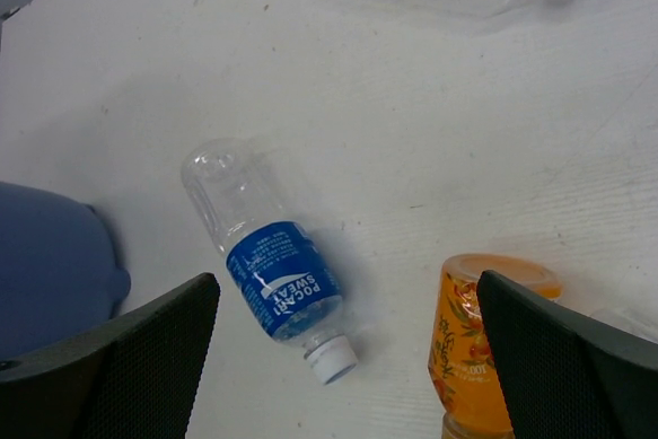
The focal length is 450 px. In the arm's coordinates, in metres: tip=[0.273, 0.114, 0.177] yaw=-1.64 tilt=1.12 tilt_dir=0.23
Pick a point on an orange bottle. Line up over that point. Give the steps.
Orange bottle: pixel (476, 437)
Where the gripper would land: (449, 277)
Error right in the picture ≈ 0.003 m
Error up in the picture ≈ -0.086 m
Picture right, in the arm's axes = (cos(yaw), sin(yaw)) = (cos(-1.64), sin(-1.64)) = (-0.069, -0.998)
Picture up, in the arm's axes = (-sin(yaw), cos(yaw)) = (0.998, -0.069)
Move = error right × picture right + error up × picture up = 0.003 × (-0.069, -0.998) + (-0.086) × (0.998, -0.069) = (-0.086, 0.003) m
Goal = tip + move = (0.273, 0.114) + (-0.086, 0.003) = (0.187, 0.117) m
Distance to move = √((-0.086)² + 0.003²) = 0.086 m
Lined up before the move (within 0.02 m)? 0.086 ≥ 0.02, so no
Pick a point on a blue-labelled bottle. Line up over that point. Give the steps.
Blue-labelled bottle: pixel (287, 283)
Where the gripper would land: (449, 277)
Error right in the picture ≈ -0.116 m
Error up in the picture ≈ -0.002 m
Picture right, in the arm's axes = (cos(yaw), sin(yaw)) = (cos(-1.64), sin(-1.64)) = (-0.069, -0.998)
Picture up, in the arm's axes = (-sin(yaw), cos(yaw)) = (0.998, -0.069)
Move = error right × picture right + error up × picture up = -0.116 × (-0.069, -0.998) + (-0.002) × (0.998, -0.069) = (0.006, 0.116) m
Goal = tip + move = (0.273, 0.114) + (0.006, 0.116) = (0.279, 0.230) m
Distance to move = √(0.006² + 0.116²) = 0.116 m
Lined up before the move (within 0.02 m)? 0.116 ≥ 0.02, so no
